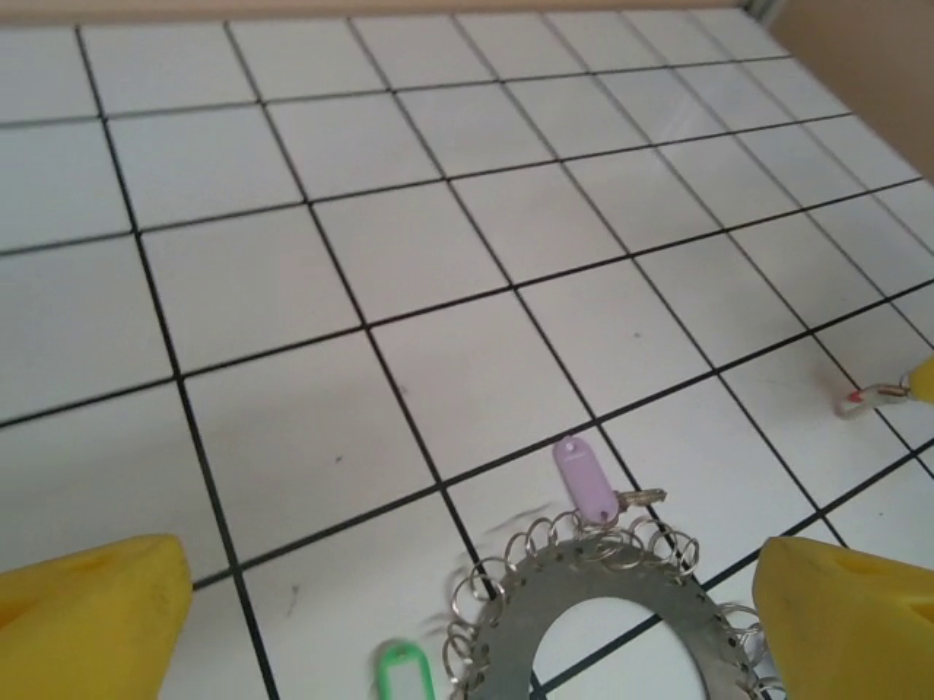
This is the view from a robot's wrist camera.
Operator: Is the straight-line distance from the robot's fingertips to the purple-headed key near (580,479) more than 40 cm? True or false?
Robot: False.
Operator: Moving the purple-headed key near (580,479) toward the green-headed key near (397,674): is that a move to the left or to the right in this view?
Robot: Left.
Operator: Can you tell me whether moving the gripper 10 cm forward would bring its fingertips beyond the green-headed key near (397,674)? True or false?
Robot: True.
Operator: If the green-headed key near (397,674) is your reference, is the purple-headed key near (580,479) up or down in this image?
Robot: Up.
